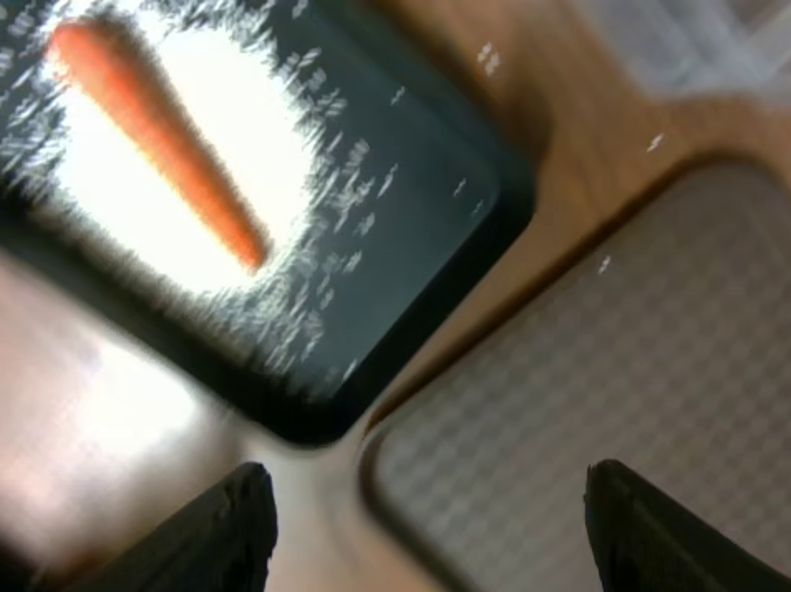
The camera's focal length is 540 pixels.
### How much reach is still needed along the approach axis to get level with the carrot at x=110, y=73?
0.195 meters

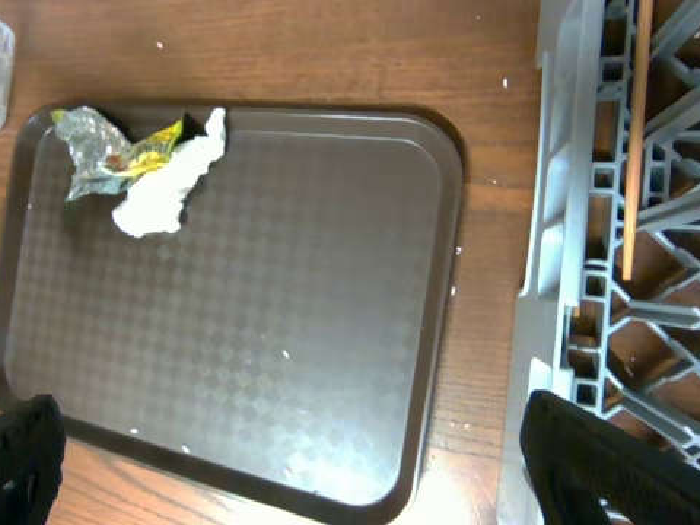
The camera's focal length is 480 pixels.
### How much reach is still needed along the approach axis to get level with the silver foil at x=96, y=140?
0.350 meters

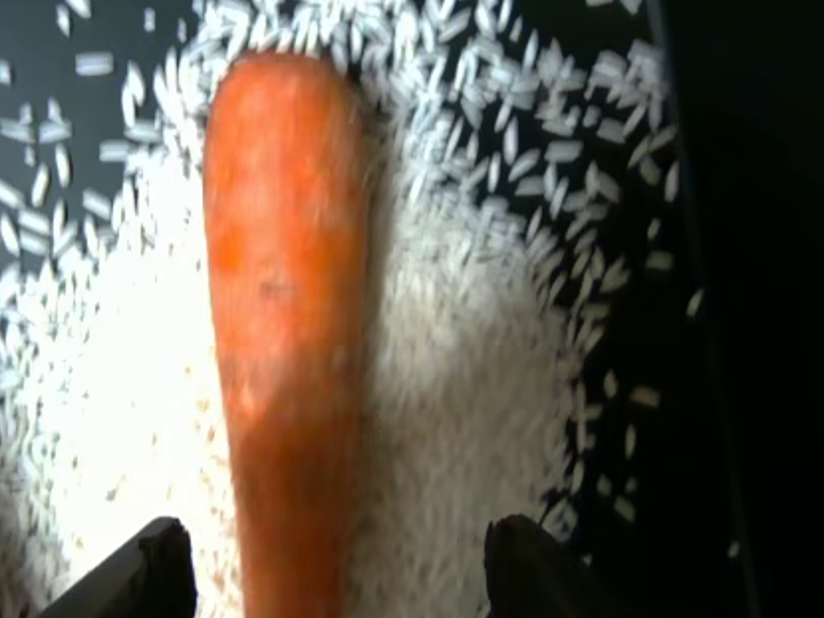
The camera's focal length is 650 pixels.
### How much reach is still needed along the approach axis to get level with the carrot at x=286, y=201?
0.030 meters

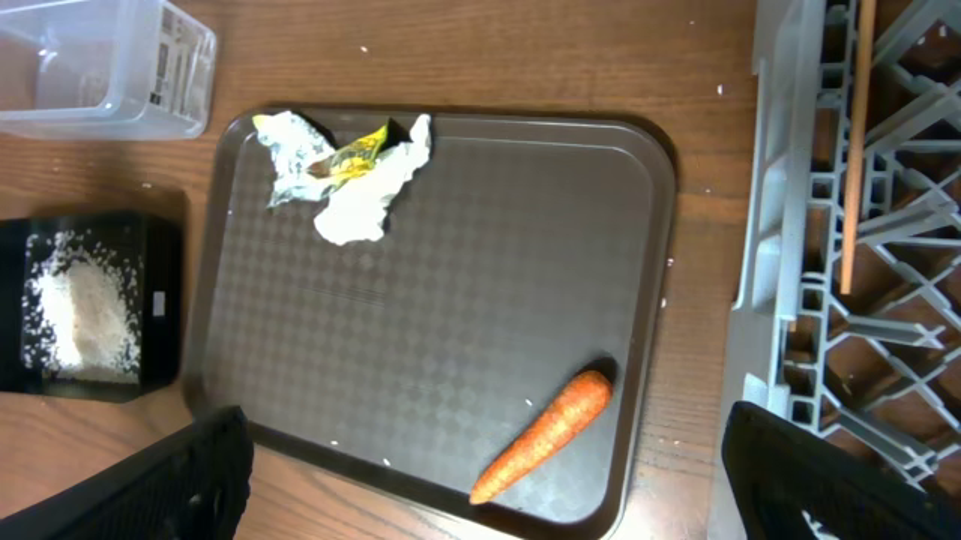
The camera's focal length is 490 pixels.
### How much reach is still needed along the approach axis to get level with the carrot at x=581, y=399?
0.182 meters

